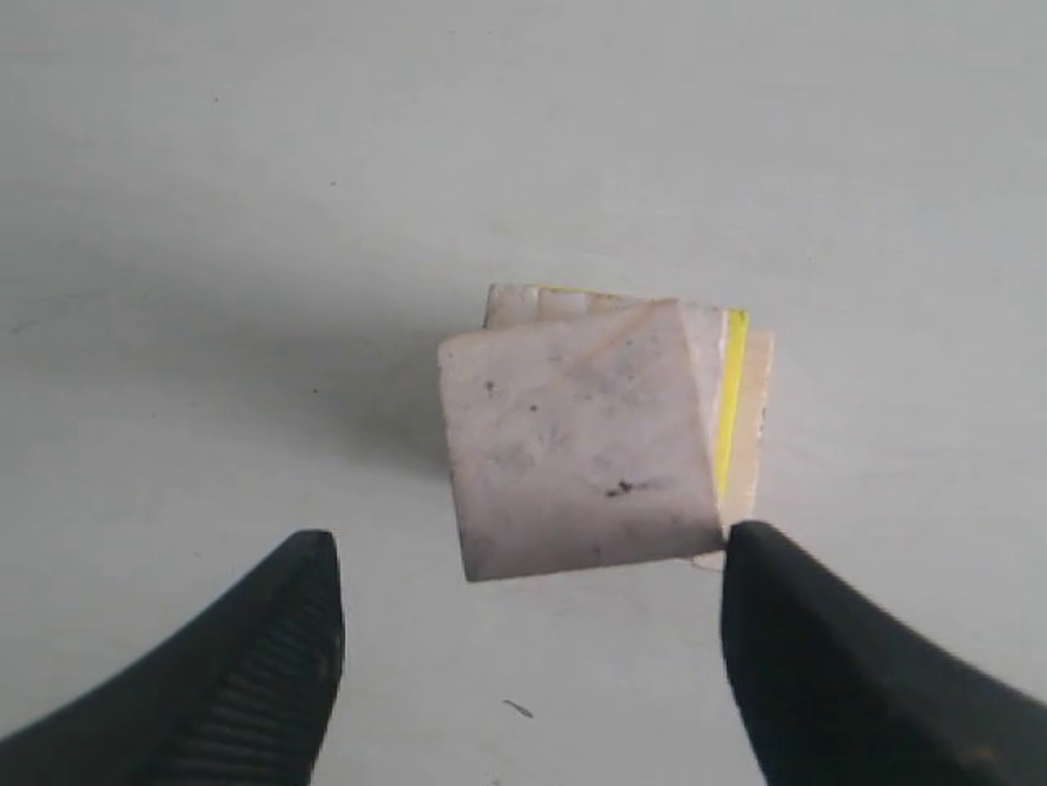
the small pale cube at pixel (x=576, y=441) grasp width (cm) = 3.8
the small pale cube at pixel (x=576, y=441) camera depth (cm) = 12.2
